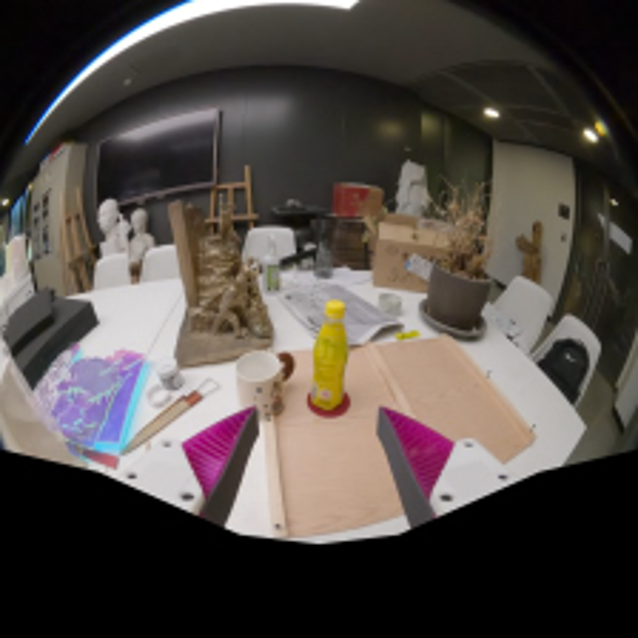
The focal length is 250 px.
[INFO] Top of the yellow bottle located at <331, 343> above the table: 22.7 centimeters
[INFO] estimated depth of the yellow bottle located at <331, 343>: 40.1 centimeters
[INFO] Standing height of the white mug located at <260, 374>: 11.2 centimeters
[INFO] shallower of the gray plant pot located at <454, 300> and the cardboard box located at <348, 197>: the gray plant pot
